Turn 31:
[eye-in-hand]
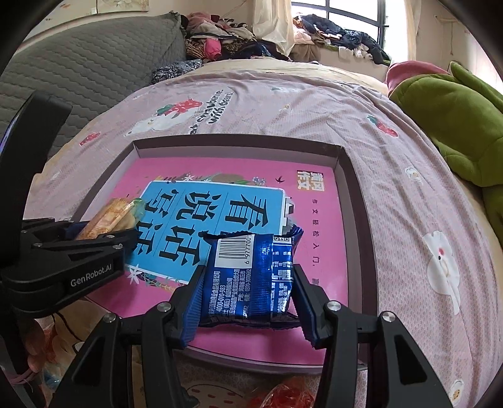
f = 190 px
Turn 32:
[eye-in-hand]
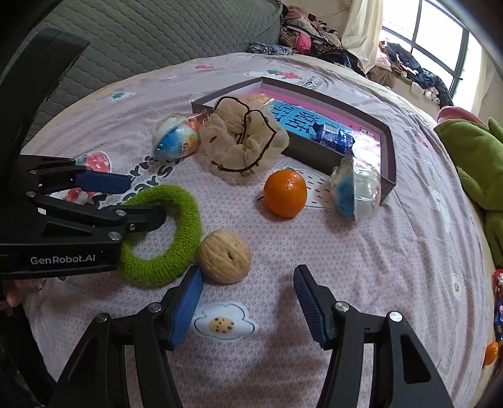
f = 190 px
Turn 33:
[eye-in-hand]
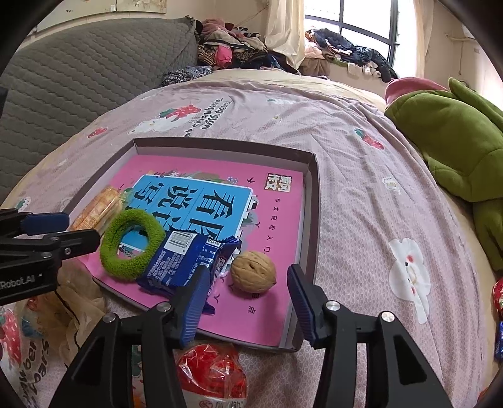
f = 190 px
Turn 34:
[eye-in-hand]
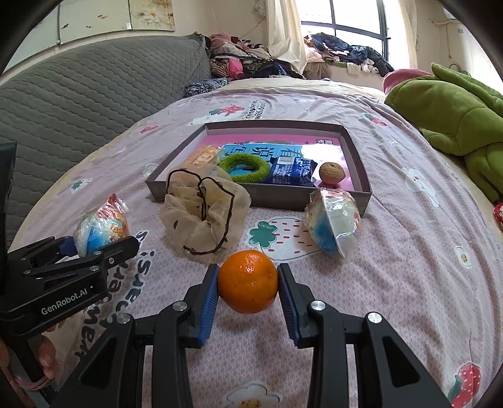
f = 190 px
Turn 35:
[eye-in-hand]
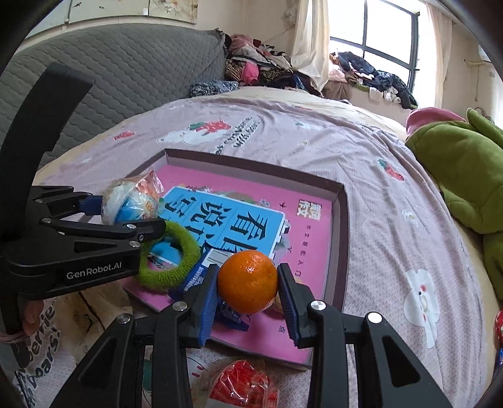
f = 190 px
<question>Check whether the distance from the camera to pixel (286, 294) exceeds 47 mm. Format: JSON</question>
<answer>{"answer": true}</answer>
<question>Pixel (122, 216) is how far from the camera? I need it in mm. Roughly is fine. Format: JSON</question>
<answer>{"answer_mm": 124}</answer>
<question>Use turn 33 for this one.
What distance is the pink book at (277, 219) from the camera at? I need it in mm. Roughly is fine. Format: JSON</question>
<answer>{"answer_mm": 192}</answer>
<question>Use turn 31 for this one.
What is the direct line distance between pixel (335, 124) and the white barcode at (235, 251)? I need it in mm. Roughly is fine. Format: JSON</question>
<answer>{"answer_mm": 303}</answer>
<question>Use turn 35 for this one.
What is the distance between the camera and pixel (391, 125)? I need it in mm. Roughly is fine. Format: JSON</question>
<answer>{"answer_mm": 805}</answer>
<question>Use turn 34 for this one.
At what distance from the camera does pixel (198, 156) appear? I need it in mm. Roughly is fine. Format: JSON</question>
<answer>{"answer_mm": 276}</answer>
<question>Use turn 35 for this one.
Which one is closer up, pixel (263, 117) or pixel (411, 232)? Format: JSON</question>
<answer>{"answer": "pixel (411, 232)"}</answer>
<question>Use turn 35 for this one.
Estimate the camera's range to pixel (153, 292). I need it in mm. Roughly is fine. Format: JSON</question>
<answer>{"answer_mm": 152}</answer>
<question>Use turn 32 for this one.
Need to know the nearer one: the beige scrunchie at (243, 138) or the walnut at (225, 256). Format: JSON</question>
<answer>{"answer": "walnut"}</answer>
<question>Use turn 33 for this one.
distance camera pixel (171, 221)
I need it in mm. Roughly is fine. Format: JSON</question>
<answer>{"answer_mm": 191}</answer>
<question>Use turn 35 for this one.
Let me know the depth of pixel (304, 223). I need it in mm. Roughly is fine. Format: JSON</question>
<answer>{"answer_mm": 219}</answer>
